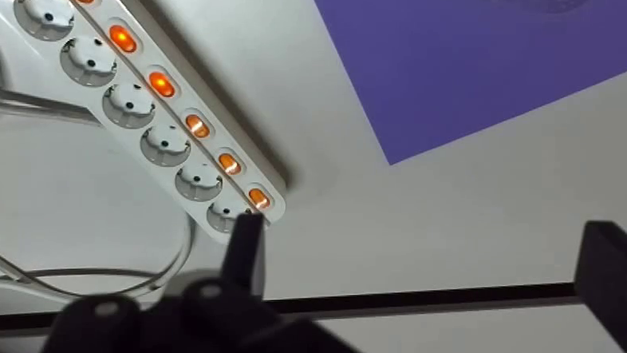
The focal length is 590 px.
Prompt: Estimate the camera's range to the surface at <313, 168>. Answer in inches.
Response: It's 20.9 inches away.

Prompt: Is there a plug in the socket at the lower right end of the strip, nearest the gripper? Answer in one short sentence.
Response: No, that socket has no plug in it.

Prompt: farther from camera: the glossy power strip located at <124, 70> than the surface at <376, 221>?
Response: no

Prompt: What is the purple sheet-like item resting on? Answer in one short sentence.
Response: The purple item is on a pale, whitish surface.

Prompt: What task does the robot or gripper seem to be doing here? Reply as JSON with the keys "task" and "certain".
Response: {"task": "possibly operating the switches or sockets on a power strip", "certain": false}

Prompt: What's the straight distance from the surface at <376, 221> over to the glossy power strip located at <124, 70>? Answer in inches.
Response: I get 10.8 inches.

